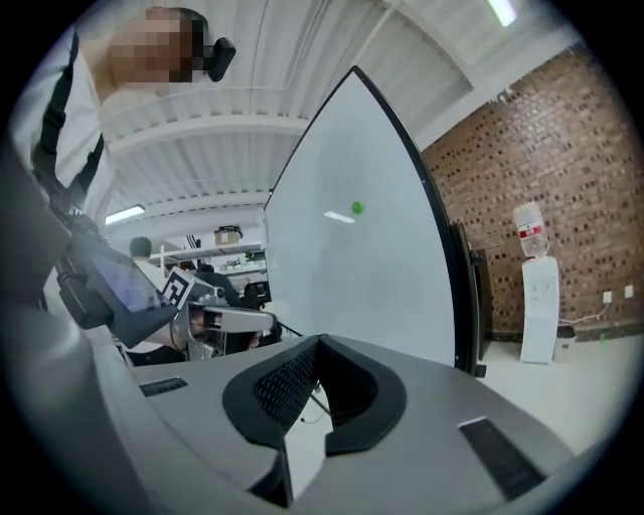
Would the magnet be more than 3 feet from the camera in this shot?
No.
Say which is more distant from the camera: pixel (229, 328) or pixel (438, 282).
Pixel (438, 282).
